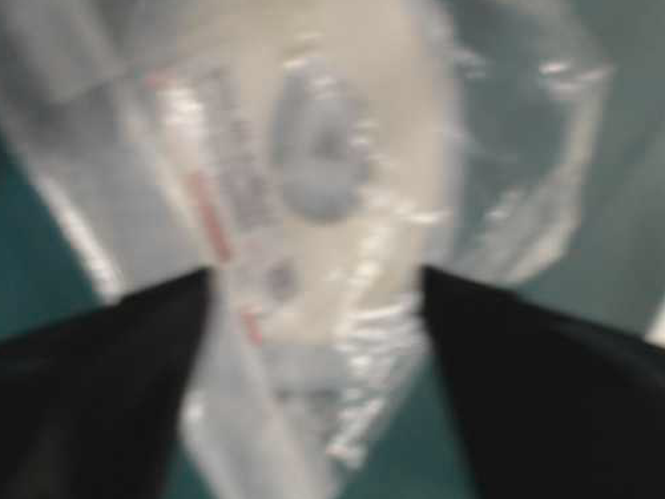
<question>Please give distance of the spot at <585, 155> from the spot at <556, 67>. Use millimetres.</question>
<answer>61 millimetres</answer>
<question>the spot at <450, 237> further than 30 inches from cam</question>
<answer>No</answer>
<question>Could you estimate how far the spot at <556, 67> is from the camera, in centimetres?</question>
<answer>44.0 centimetres</answer>
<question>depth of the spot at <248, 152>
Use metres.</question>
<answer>0.272 metres</answer>
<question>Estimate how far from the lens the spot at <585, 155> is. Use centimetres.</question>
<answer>47.7 centimetres</answer>
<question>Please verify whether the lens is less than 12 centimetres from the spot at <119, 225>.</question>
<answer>No</answer>
